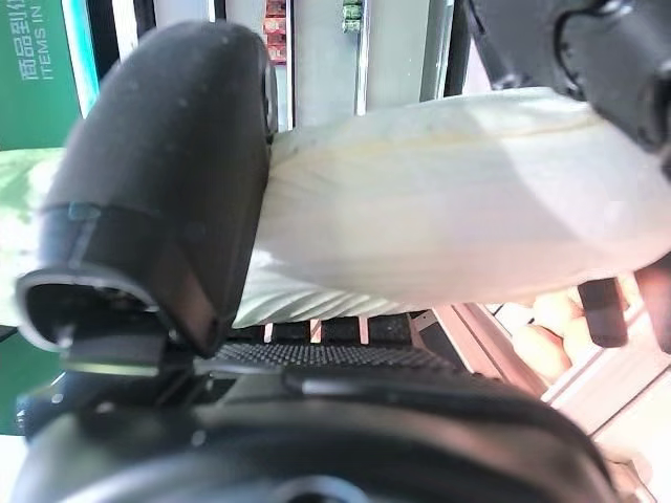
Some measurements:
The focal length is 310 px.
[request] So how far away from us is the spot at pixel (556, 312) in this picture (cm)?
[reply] 37.3 centimeters
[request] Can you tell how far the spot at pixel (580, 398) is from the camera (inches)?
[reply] 10.8 inches
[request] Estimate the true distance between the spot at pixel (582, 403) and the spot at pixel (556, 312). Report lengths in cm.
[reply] 12.9 centimeters
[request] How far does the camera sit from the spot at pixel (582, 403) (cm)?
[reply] 27.3 centimeters
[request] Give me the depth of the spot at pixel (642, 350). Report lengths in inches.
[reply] 10.2 inches
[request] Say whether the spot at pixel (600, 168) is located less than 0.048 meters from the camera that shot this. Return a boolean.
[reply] False
